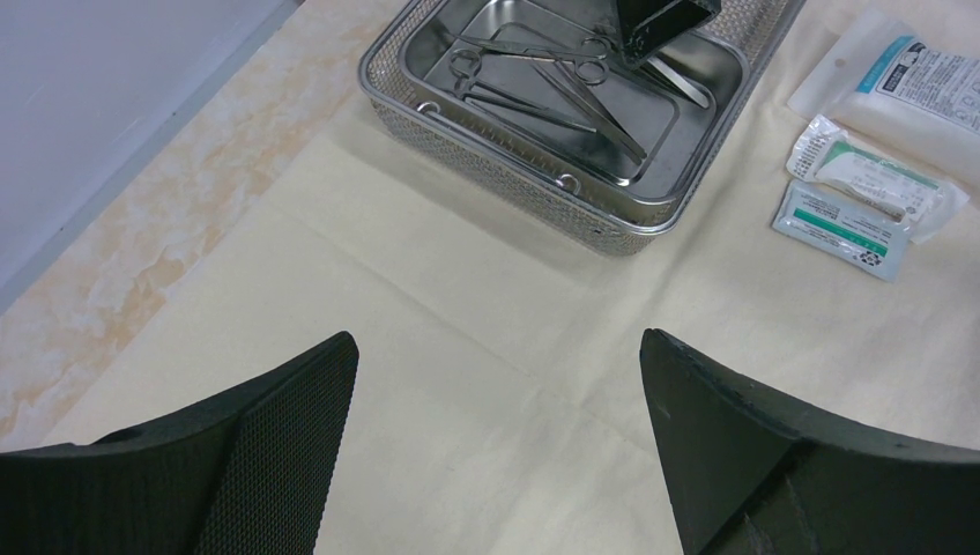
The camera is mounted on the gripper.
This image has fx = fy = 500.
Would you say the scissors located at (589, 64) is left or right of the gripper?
Right.

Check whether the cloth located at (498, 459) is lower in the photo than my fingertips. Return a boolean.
True.

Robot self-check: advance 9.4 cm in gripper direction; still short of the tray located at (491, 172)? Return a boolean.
True

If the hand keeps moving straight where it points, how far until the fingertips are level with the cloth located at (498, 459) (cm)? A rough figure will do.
About 4 cm.

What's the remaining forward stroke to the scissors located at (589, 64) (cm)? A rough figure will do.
About 33 cm.

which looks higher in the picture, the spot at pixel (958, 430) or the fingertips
The fingertips.

